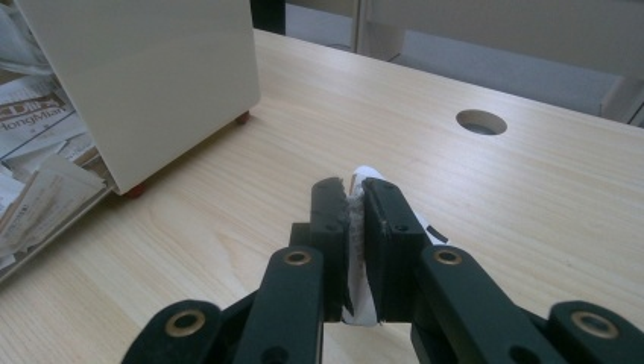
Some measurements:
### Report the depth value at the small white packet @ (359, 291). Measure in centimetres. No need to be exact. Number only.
9

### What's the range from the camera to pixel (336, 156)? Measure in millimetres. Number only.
290

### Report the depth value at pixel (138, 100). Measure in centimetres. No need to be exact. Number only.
21

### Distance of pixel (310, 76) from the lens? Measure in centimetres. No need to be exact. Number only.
41

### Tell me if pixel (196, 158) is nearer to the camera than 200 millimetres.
No

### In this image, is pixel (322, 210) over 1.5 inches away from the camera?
Yes

